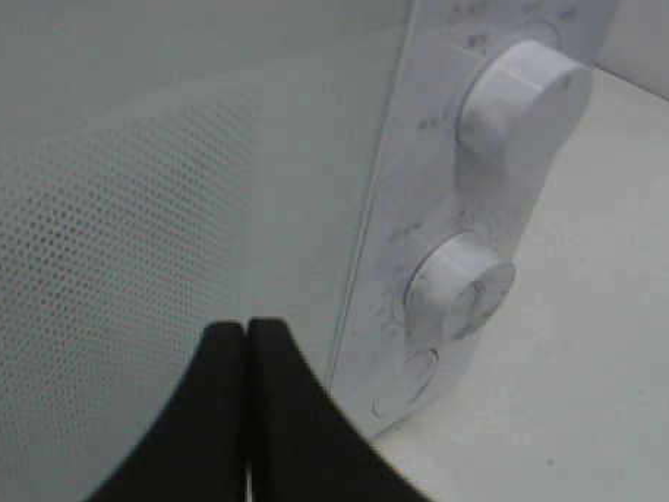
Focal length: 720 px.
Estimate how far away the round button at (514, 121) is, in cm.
17.4
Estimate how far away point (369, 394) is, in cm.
25.4
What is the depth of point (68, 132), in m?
0.119
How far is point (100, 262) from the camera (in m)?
0.138
